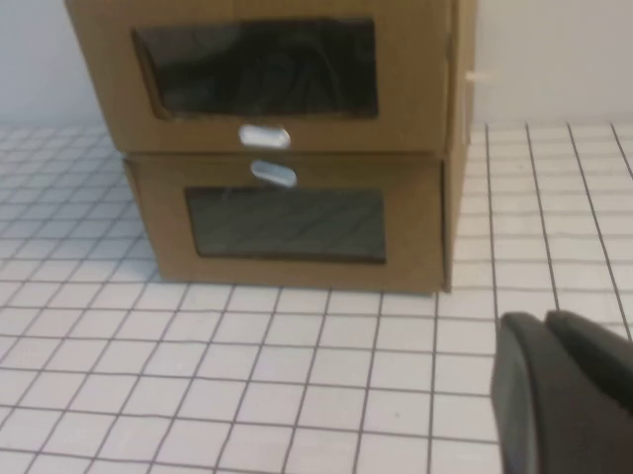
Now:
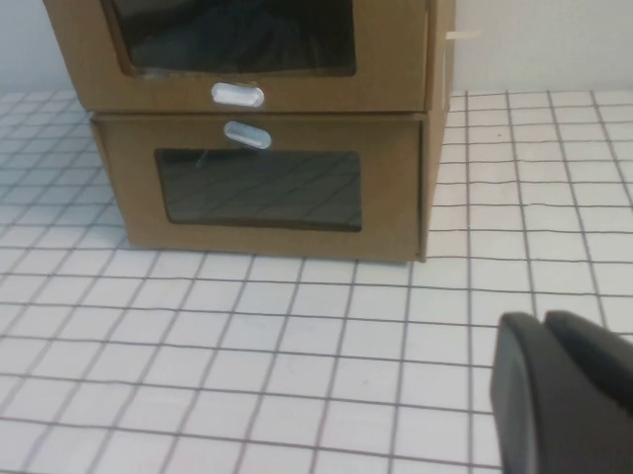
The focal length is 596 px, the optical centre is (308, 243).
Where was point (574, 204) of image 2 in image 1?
[598, 235]
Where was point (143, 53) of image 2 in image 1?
[176, 99]
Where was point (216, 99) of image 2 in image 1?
[243, 140]
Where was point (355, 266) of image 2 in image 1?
[381, 297]
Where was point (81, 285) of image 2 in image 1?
[115, 319]
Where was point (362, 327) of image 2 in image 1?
[391, 358]
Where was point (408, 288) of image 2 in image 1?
[435, 319]
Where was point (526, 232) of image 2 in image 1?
[551, 262]
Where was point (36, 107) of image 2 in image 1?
[65, 142]
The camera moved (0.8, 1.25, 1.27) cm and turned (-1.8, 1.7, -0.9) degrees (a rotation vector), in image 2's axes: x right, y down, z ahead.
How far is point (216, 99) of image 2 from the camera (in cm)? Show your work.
Match in image 1: (243, 140)
Lens distortion: small
Corrected for the turn = (243, 140) rotated by (1.8, -1.7, 0.9) degrees = (226, 119)
Parallax in y = 119 - 99 = 20 px
Pixels from centre = 119 - 243 = -124 px
Depth = (focal length · move down - pixels from centre · move ahead) / parallax = (596 · 1.25 - (-124) · 1.27) / 20 = (745 - (-157.48)) / 20 = 902.48 / 20 = 45.1 cm
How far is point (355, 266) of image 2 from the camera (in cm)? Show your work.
Match in image 1: (381, 297)
Lens distortion: small
Corrected for the turn = (381, 297) rotated by (1.8, -1.7, 0.9) degrees = (362, 279)
Parallax in y = 279 - 266 = 13 px
Pixels from centre = 279 - 243 = 36 px
Depth = (focal length · move down - pixels from centre · move ahead) / parallax = (596 · 1.25 - 36 · 1.27) / 13 = (745 - 45.72) / 13 = 699.28 / 13 = 53.8 cm
